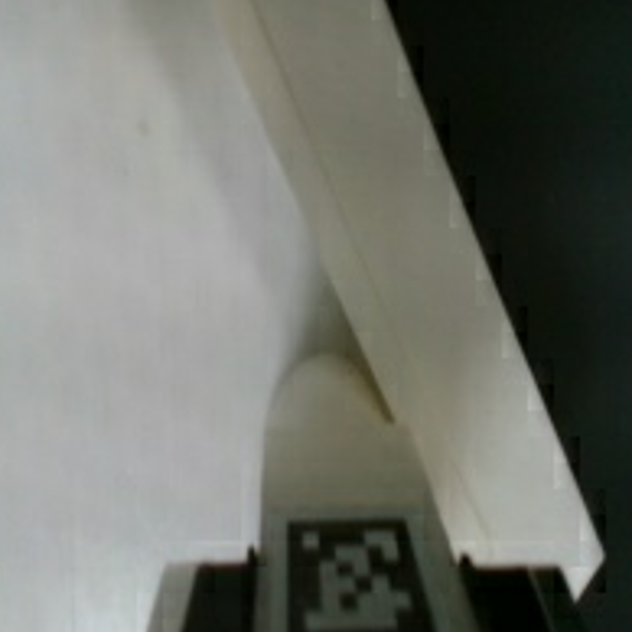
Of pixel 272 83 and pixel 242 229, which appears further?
pixel 242 229

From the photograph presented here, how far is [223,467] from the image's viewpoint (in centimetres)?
13.8

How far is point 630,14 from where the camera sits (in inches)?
5.25

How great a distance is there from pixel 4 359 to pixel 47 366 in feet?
0.033

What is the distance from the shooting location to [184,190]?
129mm

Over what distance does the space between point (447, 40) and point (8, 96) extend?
10.7 cm

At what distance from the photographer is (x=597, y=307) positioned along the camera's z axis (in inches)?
5.59

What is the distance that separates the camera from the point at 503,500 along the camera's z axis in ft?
0.380

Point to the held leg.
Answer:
[356,581]

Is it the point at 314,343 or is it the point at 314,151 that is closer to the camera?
the point at 314,151

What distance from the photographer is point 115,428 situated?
0.135m

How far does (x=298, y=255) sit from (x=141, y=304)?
0.040 meters

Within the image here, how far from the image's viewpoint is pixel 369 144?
0.343ft

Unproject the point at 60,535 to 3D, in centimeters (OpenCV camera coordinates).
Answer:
(-6.7, 3.3, 13.7)

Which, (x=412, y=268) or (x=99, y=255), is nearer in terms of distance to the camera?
(x=412, y=268)

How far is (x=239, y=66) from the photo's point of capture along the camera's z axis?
10.2 centimetres

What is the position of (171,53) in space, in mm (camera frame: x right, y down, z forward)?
(-35, -36, 125)
